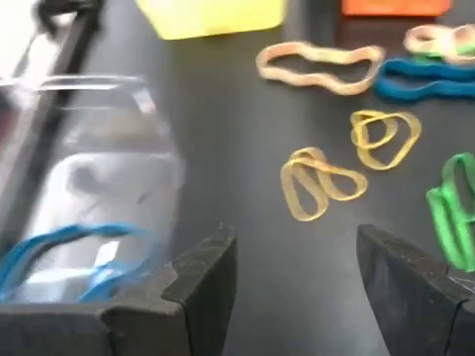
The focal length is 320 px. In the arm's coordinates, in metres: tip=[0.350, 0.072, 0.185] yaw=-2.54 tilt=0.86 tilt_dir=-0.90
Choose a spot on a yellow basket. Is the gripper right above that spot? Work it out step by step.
Yellow basket: pixel (184, 19)
Where the gripper would land: (300, 310)
Offset right in the image ≈ -0.135 m
Offset up in the image ≈ 0.348 m
Image right, in the arm's axes = (cos(yaw), sin(yaw)) = (cos(-2.54), sin(-2.54)) = (-0.824, -0.566)
Image up, in the arm's axes = (-sin(yaw), cos(yaw)) = (0.566, -0.824)
Move = offset right · image right + offset up · image up = -0.135 · (-0.824, -0.566) + 0.348 · (0.566, -0.824) = (0.308, -0.210) m
Target = tip + move = (0.350, 0.072) + (0.308, -0.210) = (0.658, -0.138) m
Length of the move = √(0.308² + (-0.210)²) = 0.373 m
Lined up (within 0.02 m)? 0.373 ≥ 0.02, so no
